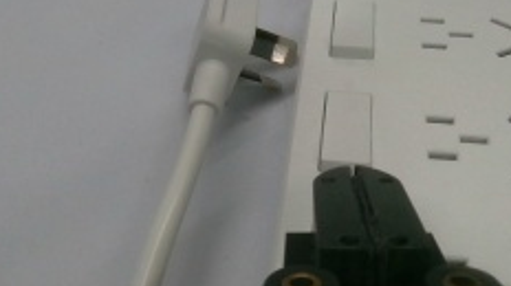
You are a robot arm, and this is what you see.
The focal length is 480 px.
Question: Turning the picture 90 degrees anticlockwise into portrait, which half would hold the switch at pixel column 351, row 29, the bottom or top?
Answer: Top.

Question: Scanning upward from the bottom edge of the image, which of the power strip or the switch do you hit first?
Answer: The power strip.

Question: Which way would a fan aimed from the switch at the power strip push the air, right or left as seen by the camera?
Answer: Right.

Question: If y counts upward from the bottom of the image, does max(y of the switch, y of the power strip) equal the y of the switch?
Answer: Yes.

